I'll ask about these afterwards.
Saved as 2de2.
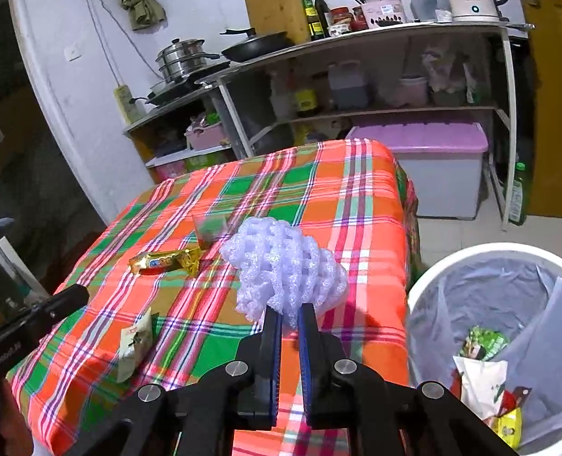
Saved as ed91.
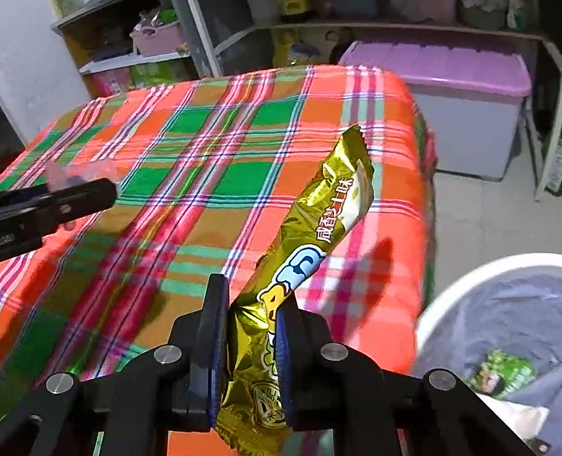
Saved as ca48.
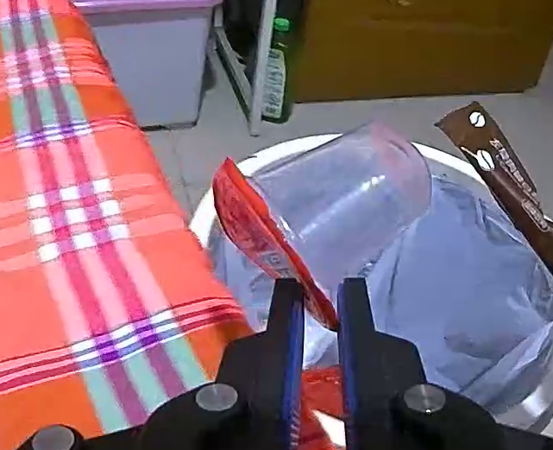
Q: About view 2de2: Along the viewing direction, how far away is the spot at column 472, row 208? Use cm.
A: approximately 87.3 centimeters
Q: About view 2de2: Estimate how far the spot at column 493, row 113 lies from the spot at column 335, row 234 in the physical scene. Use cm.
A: approximately 109.9 centimeters
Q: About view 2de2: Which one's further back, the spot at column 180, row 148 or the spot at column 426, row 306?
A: the spot at column 180, row 148
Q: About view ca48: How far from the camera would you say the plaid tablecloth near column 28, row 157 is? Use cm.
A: approximately 25.8 centimeters
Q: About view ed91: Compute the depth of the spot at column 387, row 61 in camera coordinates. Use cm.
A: approximately 85.5 centimeters
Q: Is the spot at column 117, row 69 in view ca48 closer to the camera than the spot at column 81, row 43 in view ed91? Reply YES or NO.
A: YES
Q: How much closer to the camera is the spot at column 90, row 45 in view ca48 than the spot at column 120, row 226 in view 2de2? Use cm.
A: 19.8 centimeters
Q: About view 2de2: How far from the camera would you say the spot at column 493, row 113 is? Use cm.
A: approximately 84.3 centimeters
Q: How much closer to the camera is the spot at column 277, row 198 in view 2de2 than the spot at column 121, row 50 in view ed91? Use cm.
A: 76.9 centimeters
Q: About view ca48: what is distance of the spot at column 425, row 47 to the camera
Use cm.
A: approximately 124.6 centimeters
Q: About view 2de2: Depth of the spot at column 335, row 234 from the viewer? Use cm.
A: approximately 29.2 centimeters
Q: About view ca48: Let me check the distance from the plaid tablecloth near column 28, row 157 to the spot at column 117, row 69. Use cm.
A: approximately 77.8 centimeters
